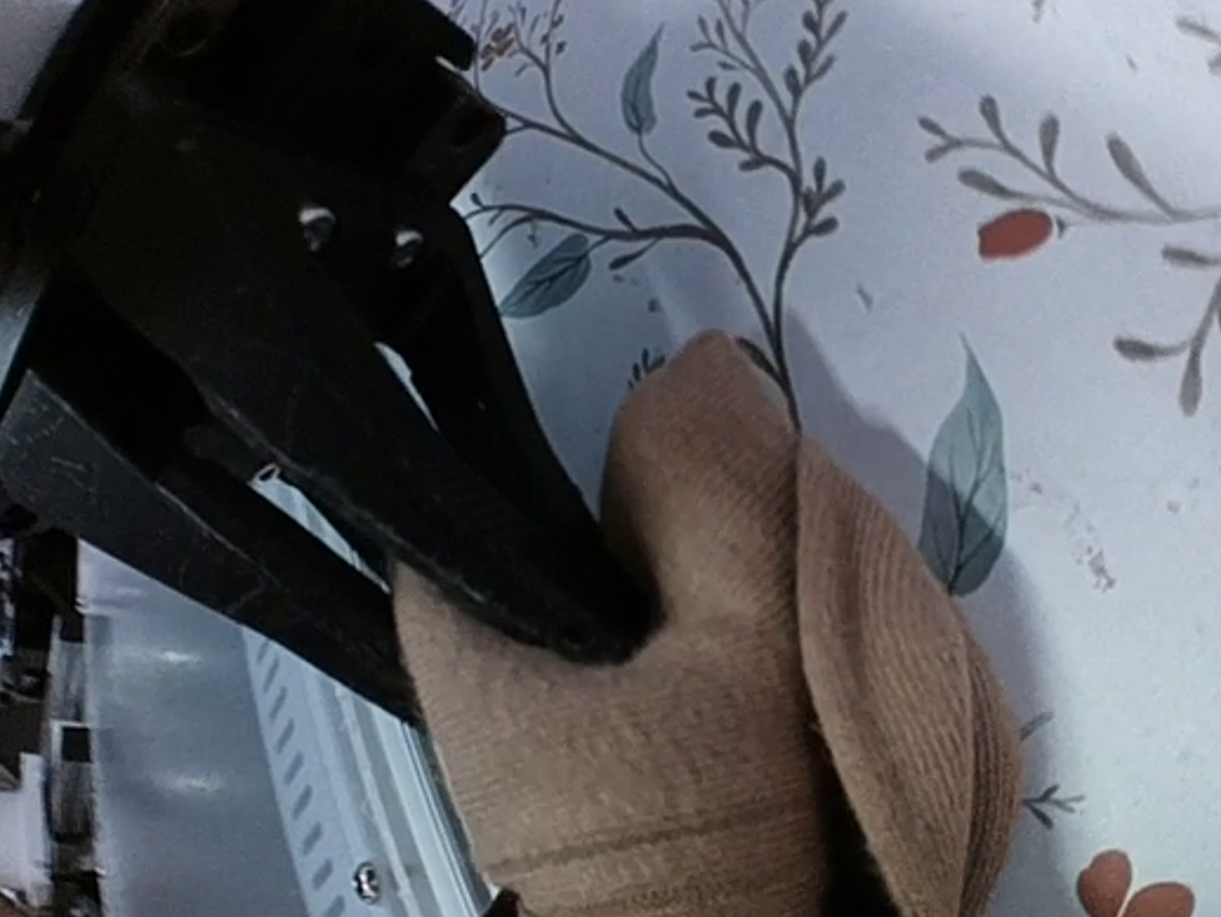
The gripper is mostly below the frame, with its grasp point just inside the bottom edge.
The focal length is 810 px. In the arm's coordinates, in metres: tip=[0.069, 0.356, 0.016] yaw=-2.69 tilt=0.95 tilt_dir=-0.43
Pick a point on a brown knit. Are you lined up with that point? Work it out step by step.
Brown knit: pixel (647, 797)
Going straight down, the gripper lands at: (747, 869)
Gap right in the image ≈ 0.017 m (measured parallel to the ground, though from here the point appears left of the landing spot)
Gap up in the image ≈ 0.017 m
Image right, in the arm's axes = (cos(yaw), sin(yaw)) = (cos(-2.69), sin(-2.69)) = (-0.900, -0.436)
Image up, in the arm's axes = (-sin(yaw), cos(yaw)) = (0.436, -0.900)
Move = gap right * image right + gap up * image up = 0.017 * (-0.900, -0.436) + 0.017 * (0.436, -0.900) = (-0.008, -0.023) m
New position = tip + move = (0.069, 0.356) + (-0.008, -0.023) = (0.061, 0.333) m
Length of the move = sqrt((-0.008)^2 + (-0.023)^2) = 0.024 m
Lined up (within 0.02 m)? 0.024 >= 0.02, so no
